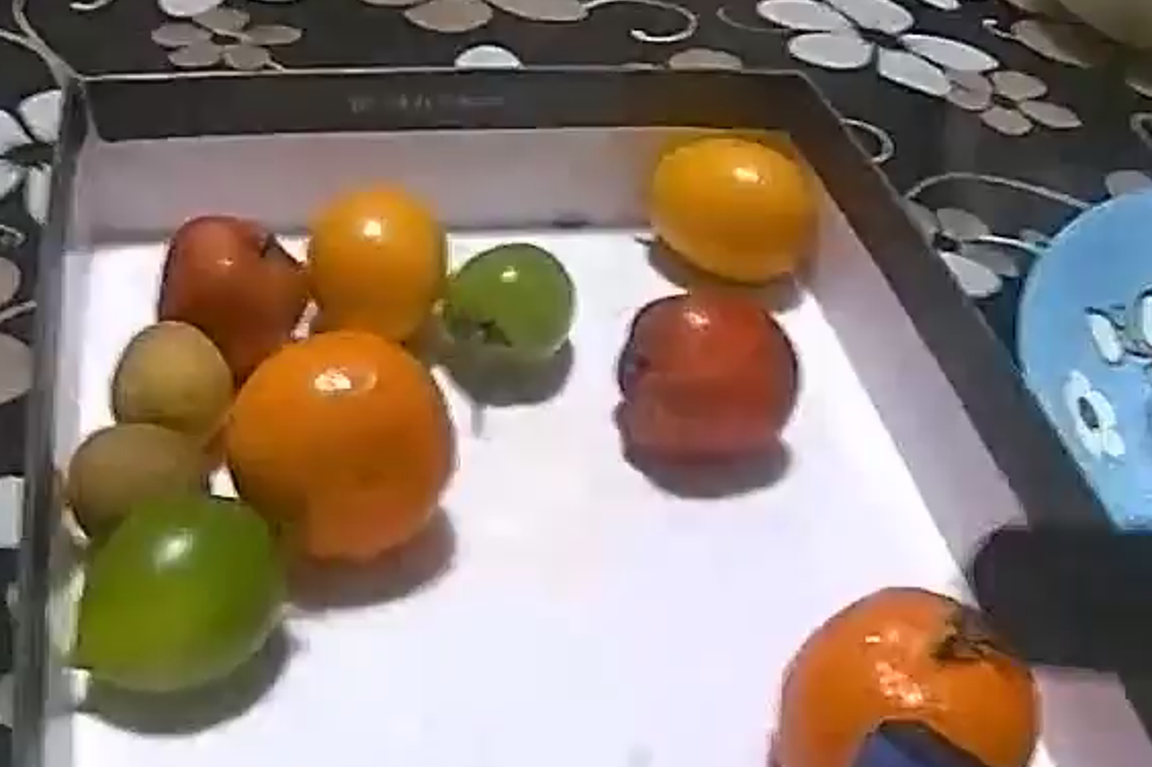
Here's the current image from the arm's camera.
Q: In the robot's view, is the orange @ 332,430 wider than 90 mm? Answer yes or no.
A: No.
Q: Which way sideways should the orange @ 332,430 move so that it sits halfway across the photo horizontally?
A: Right.
